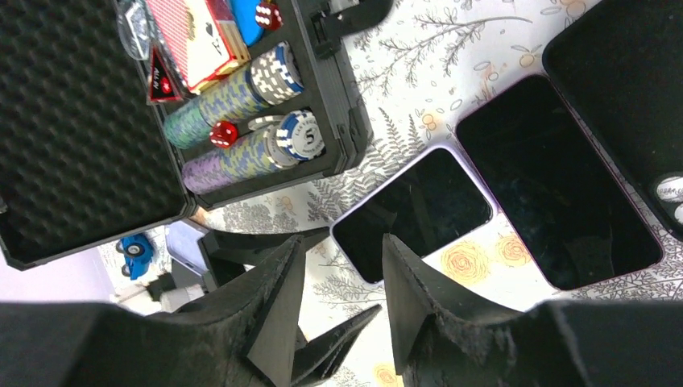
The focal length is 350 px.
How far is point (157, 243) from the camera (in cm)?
56.8
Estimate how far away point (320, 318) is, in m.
0.409
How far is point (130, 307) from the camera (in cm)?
70.2
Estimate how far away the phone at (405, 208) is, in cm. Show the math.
True size ≈ 7.2 cm
Edge pixels: (385, 182), (436, 249)
Size in the image = sqrt((436 - 385)^2 + (249 - 182)^2) = 84 px
Depth = focal length * true size / size in the image = 350 * 7.2 / 84 = 30.0 cm
